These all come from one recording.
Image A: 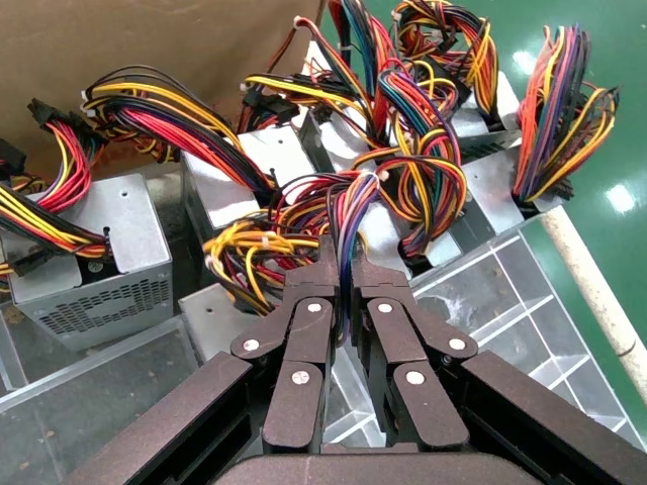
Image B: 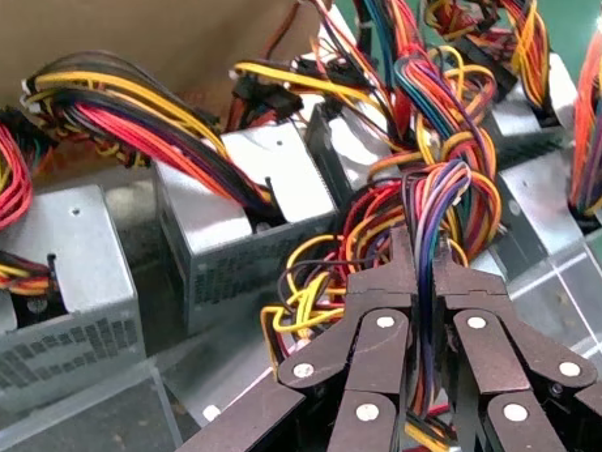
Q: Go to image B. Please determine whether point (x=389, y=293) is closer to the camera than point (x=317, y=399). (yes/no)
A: no
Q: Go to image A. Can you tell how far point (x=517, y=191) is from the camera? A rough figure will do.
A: The camera is separated from point (x=517, y=191) by 36 centimeters.
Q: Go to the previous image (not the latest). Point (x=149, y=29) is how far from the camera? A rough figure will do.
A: Measured from the camera, point (x=149, y=29) is 31 centimeters away.
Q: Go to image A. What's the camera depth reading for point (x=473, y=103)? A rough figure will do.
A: The distance from the camera to point (x=473, y=103) is 38 centimeters.
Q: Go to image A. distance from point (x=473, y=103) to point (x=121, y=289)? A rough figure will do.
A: Taking depth into account, point (x=473, y=103) and point (x=121, y=289) are 32 centimeters apart.
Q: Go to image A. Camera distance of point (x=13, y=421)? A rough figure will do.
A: From the lens, point (x=13, y=421) is about 34 centimeters away.
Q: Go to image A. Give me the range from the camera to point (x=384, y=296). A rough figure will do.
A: The camera sees point (x=384, y=296) at a depth of 13 centimeters.
